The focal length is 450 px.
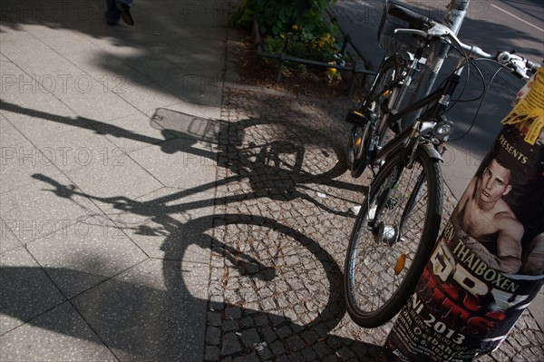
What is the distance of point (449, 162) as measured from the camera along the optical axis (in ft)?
17.8

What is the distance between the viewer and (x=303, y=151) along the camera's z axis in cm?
472

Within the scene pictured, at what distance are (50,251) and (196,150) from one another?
1.75 metres

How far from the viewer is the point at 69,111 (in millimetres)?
4504

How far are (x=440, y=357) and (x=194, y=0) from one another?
855 centimetres

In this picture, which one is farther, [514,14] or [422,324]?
[514,14]

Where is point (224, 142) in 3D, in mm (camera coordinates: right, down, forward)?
(-477, -381, 4539)

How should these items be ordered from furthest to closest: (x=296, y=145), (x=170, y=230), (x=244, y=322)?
(x=296, y=145), (x=170, y=230), (x=244, y=322)

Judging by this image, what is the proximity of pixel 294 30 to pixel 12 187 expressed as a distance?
15.8 ft

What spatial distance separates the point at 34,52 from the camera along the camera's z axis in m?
5.54

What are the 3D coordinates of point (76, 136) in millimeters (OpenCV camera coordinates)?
(-1784, -406, 4137)

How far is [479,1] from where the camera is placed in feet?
52.9

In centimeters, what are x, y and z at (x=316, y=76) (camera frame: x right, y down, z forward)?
(66, -153, 663)

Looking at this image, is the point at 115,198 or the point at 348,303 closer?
the point at 348,303

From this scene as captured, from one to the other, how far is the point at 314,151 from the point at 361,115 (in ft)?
2.89

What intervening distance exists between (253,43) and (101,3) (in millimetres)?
2782

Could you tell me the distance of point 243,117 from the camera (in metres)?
5.12

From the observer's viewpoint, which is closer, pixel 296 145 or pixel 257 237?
pixel 257 237

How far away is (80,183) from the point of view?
3.56 metres

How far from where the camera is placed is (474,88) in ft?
25.2

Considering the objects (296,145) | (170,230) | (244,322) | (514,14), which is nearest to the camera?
(244,322)

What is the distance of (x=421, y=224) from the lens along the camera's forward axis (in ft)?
9.20

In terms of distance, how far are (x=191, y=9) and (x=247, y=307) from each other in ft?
23.2
